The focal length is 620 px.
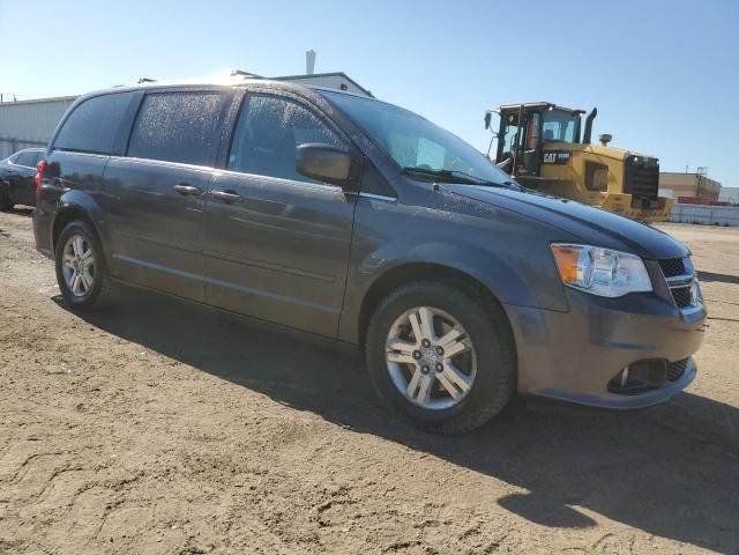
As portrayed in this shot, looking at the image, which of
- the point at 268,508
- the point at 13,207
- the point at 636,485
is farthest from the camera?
the point at 13,207

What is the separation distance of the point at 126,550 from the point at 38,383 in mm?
1946

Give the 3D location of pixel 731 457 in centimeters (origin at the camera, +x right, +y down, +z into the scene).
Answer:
(190, 94, 328)

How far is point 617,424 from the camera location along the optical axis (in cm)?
365

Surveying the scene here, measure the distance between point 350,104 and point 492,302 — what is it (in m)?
1.68

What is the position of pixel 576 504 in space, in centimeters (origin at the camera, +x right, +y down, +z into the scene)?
(89, 98, 269)

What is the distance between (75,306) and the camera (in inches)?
209

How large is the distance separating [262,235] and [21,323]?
7.99 ft

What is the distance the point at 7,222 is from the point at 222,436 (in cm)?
1085

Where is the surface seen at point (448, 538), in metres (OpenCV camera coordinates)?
(0.30, 0.98, 2.34)

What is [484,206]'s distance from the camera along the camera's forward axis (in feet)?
10.6

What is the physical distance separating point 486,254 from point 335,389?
1.41 m

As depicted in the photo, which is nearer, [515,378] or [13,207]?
[515,378]

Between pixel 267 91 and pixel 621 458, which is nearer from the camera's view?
pixel 621 458

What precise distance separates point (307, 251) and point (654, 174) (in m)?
11.9

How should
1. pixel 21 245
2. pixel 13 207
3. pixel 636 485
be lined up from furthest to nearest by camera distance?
pixel 13 207
pixel 21 245
pixel 636 485

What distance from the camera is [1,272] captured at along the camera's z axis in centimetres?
704

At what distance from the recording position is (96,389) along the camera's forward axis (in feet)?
12.1

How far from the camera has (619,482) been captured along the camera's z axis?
2926 millimetres

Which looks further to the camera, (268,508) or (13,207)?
(13,207)

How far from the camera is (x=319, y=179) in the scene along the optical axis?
3.59 m

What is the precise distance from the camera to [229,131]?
4227mm

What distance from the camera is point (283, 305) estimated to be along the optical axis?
3826mm
